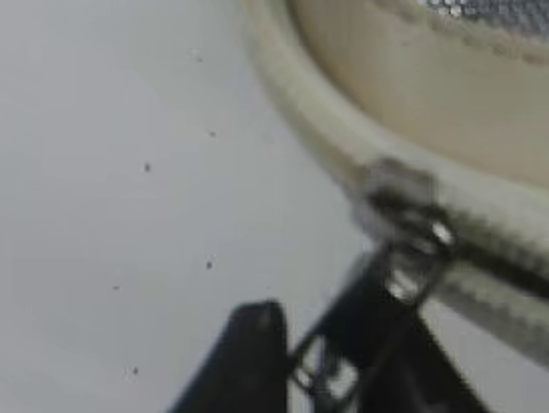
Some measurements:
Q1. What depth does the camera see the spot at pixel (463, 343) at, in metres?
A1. 0.24 m

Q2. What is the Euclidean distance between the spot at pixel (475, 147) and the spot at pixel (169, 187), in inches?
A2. 7 in

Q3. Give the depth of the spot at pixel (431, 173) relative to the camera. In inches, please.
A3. 4 in

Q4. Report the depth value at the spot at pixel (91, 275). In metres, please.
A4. 0.27 m

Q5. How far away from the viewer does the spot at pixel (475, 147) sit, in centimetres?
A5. 10 cm

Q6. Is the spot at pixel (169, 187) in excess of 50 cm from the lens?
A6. no

